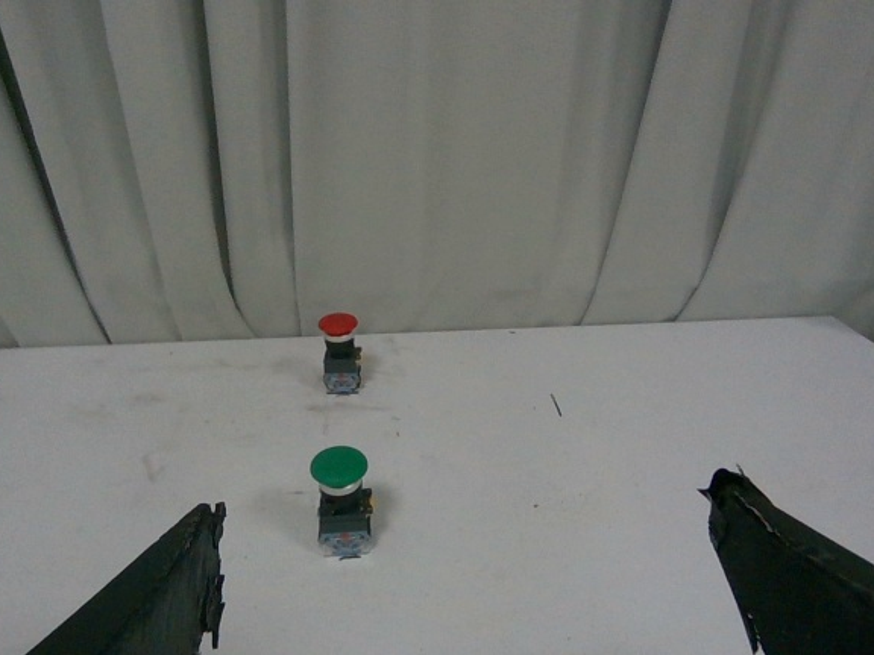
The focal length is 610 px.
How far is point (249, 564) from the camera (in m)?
0.42
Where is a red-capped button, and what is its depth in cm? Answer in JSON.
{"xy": [336, 325], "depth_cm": 58.2}
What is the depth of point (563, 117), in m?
0.56
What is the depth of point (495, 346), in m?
0.68
